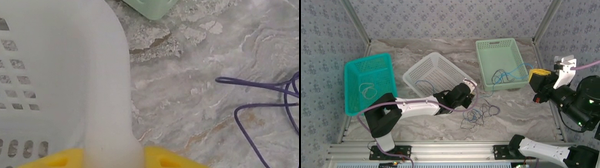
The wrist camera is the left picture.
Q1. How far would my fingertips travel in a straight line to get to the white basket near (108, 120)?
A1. 17 mm

